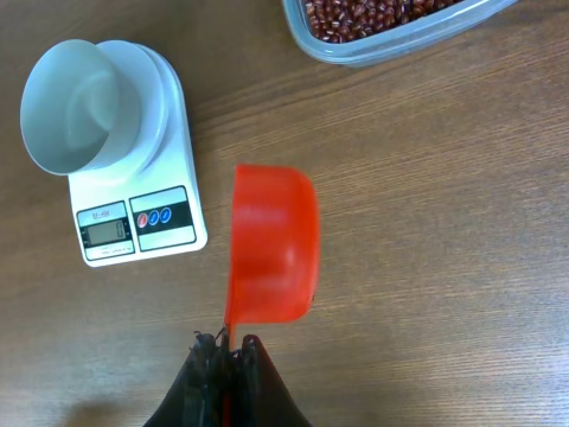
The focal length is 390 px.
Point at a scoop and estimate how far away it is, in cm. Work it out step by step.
Pixel: (276, 221)
Edge pixels: (269, 322), (279, 168)
Apparent size = sqrt((279 - 269)^2 + (322 - 168)^2) = 154 px
Actual size ≈ 4.1 cm
Depth = focal length * actual size / apparent size = 390 * 4.1 / 154 = 10.4 cm
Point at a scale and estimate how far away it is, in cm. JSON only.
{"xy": [136, 203], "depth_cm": 38.8}
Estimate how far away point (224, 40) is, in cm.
37.3
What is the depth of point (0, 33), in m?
0.516
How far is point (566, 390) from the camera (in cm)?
25.9
